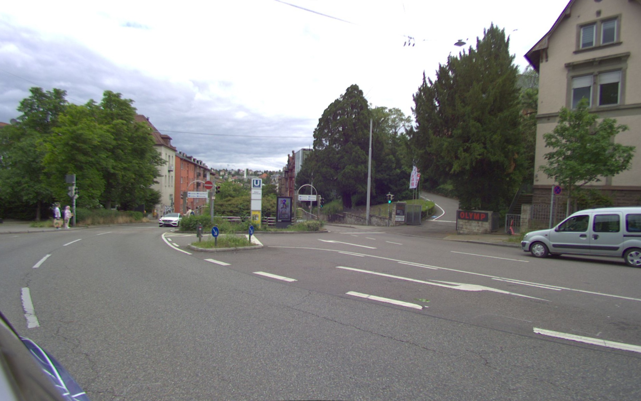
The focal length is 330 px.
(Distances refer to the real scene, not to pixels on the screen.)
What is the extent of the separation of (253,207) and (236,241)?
1618 centimetres

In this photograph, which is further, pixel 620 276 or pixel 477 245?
pixel 477 245

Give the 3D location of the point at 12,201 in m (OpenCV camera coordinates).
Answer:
(-34.80, 0.27, 38.27)

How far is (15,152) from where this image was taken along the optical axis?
37938 mm

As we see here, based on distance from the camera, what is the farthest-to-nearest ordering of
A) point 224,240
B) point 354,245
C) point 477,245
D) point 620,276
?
point 477,245 > point 354,245 > point 224,240 > point 620,276

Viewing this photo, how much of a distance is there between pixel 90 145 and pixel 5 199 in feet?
70.6

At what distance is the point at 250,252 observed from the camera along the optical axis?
12.1m

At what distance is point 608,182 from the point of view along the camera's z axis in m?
19.5

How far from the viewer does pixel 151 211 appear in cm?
5206

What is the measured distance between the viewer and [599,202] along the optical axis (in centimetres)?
1872

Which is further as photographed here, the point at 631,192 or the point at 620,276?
the point at 631,192

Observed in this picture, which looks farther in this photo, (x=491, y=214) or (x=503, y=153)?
(x=491, y=214)

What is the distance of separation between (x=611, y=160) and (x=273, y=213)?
22199 millimetres

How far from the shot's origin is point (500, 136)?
19.8 metres

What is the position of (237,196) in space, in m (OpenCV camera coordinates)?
(-7.31, -0.27, 31.39)

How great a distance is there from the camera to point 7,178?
1263 inches

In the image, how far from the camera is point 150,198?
165 ft

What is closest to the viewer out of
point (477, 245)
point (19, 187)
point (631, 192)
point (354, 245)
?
point (354, 245)

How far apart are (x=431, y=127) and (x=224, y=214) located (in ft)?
58.3

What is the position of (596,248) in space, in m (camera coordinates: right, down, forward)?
(8.86, 1.49, 10.50)

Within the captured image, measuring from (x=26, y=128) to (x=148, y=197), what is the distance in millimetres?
15931

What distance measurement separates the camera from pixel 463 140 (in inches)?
848

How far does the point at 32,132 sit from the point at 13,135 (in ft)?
11.8
